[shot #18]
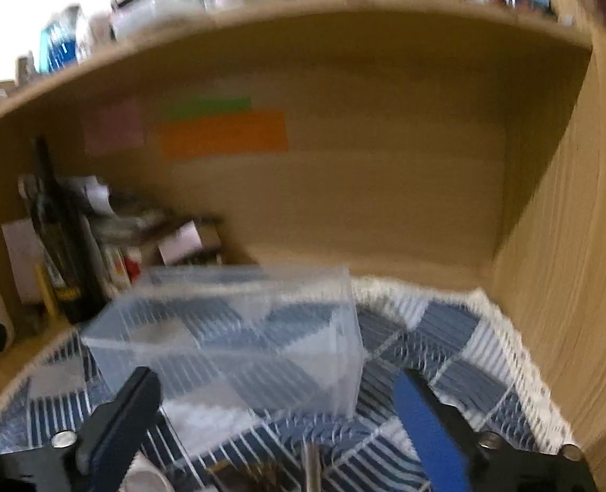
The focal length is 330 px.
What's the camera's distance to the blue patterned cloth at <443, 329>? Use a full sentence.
From where the picture was taken, the blue patterned cloth at <443, 329> is about 36.2 cm away.
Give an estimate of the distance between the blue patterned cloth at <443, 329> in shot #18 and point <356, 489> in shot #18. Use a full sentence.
distance from the blue patterned cloth at <443, 329> in shot #18 to point <356, 489> in shot #18 is roughly 23.1 cm
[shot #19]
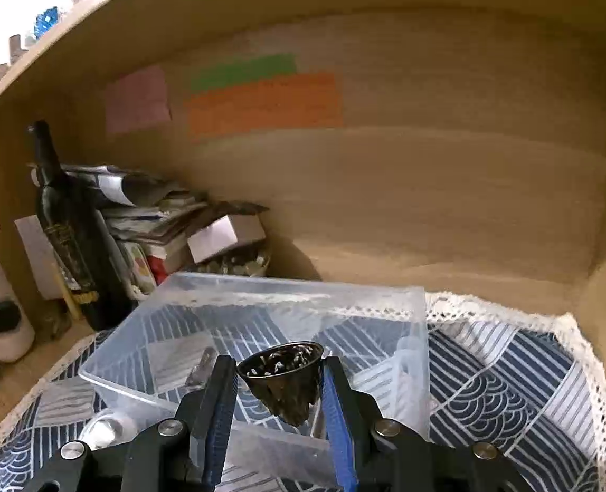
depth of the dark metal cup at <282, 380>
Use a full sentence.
The photo places the dark metal cup at <282, 380> at a depth of 10.7 cm.
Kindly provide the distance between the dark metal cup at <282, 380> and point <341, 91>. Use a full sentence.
The segment joining the dark metal cup at <282, 380> and point <341, 91> has a length of 30.6 cm.
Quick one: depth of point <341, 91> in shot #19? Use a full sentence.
Point <341, 91> in shot #19 appears at a camera distance of 32.1 cm.
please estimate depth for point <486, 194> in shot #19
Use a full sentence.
The distance from the camera to point <486, 194> in shot #19 is 31.1 cm.
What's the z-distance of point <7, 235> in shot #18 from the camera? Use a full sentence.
The distance from the camera to point <7, 235> in shot #18 comes out to 37.2 cm.
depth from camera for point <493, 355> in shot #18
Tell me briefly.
The depth of point <493, 355> in shot #18 is 31.2 cm.
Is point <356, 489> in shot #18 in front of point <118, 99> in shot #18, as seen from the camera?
yes
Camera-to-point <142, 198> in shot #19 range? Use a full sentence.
From the lens, point <142, 198> in shot #19 is about 38.0 cm away.
